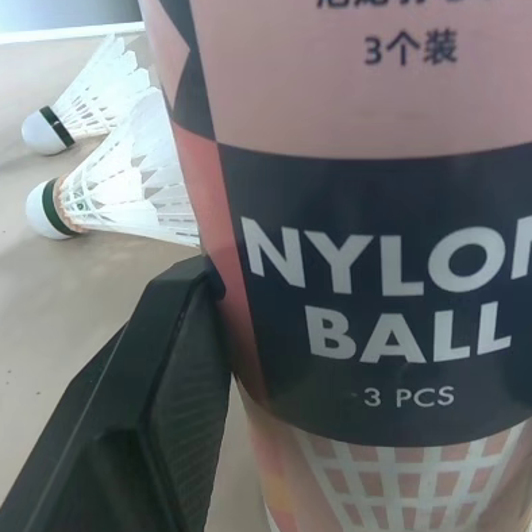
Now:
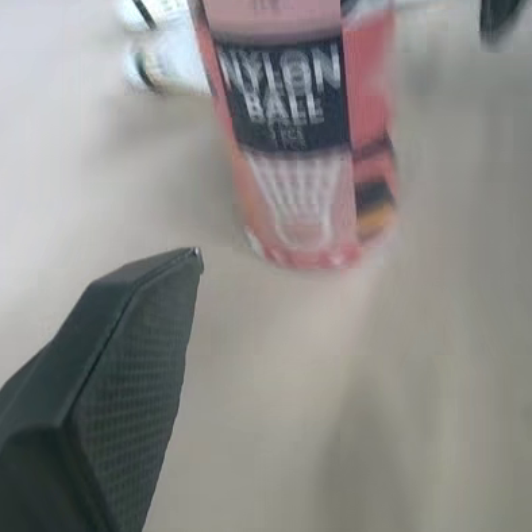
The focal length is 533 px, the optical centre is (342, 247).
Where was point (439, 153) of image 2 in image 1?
hidden
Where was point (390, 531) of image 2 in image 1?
out of view
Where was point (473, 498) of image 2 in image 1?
out of view
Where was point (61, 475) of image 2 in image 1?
on the gripper
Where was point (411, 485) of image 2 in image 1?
out of view
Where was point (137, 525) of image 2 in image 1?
on the gripper
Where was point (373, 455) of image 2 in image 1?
out of view
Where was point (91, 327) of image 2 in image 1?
on the gripper
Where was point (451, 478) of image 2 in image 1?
out of view
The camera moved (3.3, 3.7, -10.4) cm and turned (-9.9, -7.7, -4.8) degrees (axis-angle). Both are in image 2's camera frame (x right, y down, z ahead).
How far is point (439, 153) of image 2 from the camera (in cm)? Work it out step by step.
Match in image 1: hidden, so can't triangulate
Depth by eye ≈ 27.3 cm
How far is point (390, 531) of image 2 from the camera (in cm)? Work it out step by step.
Match in image 1: out of view, so can't triangulate
Depth by eye ≈ 14.0 cm
